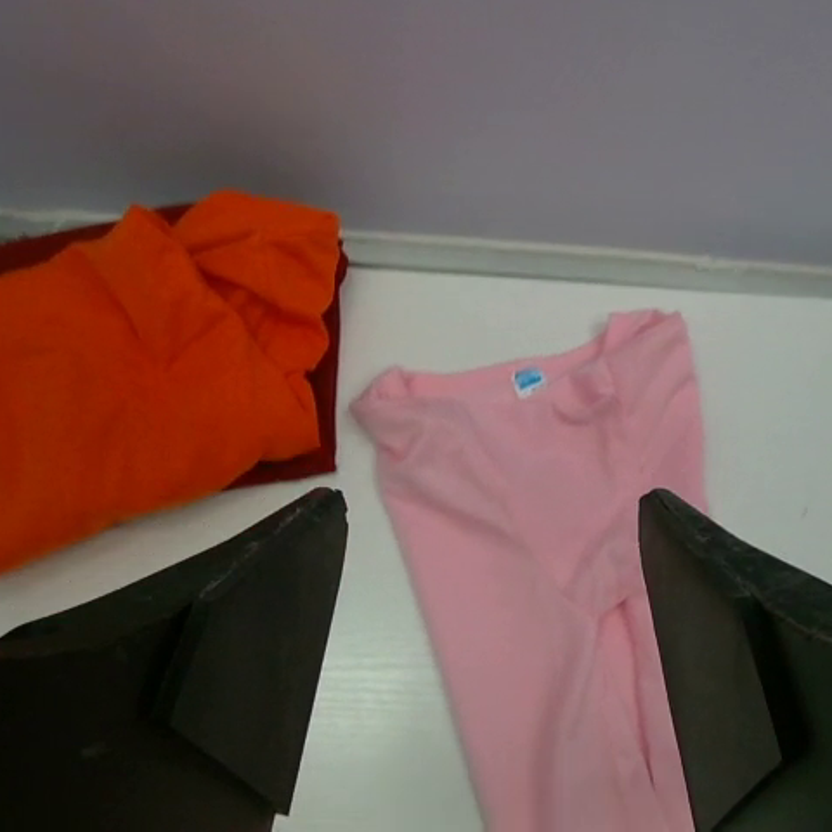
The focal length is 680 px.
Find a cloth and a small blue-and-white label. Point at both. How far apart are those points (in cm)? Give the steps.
Cloth: pixel (136, 368), depth ≈ 43.7 cm
Small blue-and-white label: pixel (527, 380), depth ≈ 51.3 cm
Gap across the image ≈ 25.5 cm
Depth gap = 51.3 − 43.7 = 7.6 cm
Distance = √(gap across the image² + depth gap²) = √(25.5² + 7.6²) = 26.6 cm
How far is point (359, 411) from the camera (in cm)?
48.9
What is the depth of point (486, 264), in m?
0.56
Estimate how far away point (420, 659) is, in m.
0.43
